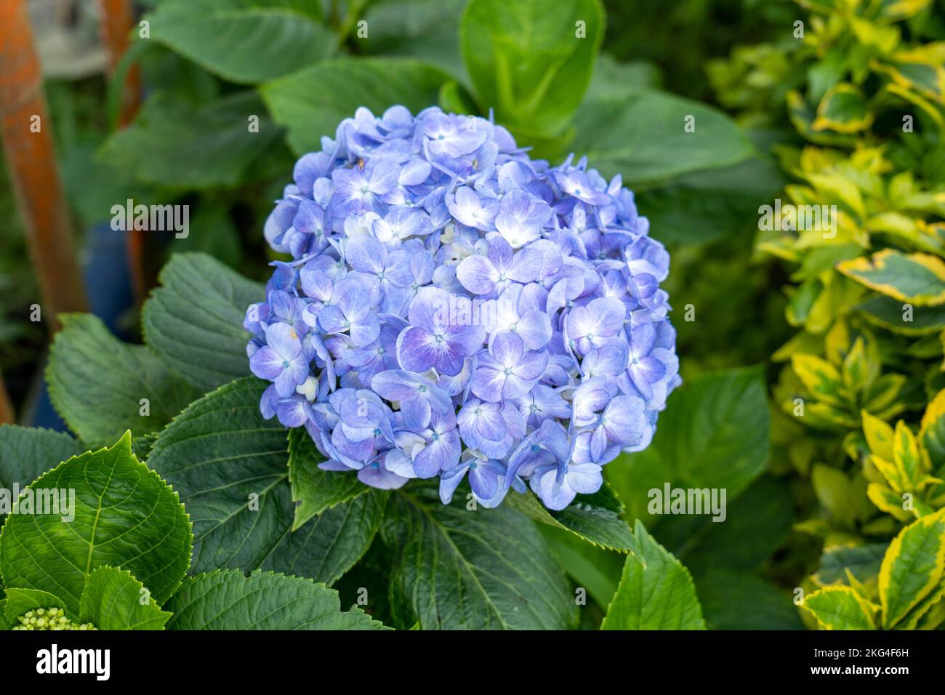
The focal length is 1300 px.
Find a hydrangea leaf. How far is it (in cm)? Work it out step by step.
Pixel: (254, 493)
Opposite edges: (175, 421), (343, 572)
Size in the image = sqrt((343 - 175)^2 + (572 - 421)^2) = 226 px
Actual size ≈ 9.0 cm
Depth = focal length * actual size / size in the image = 1300 * 9.0 / 226 = 51.8 cm
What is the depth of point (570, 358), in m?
0.463
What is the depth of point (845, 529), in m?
0.647
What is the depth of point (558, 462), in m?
0.462
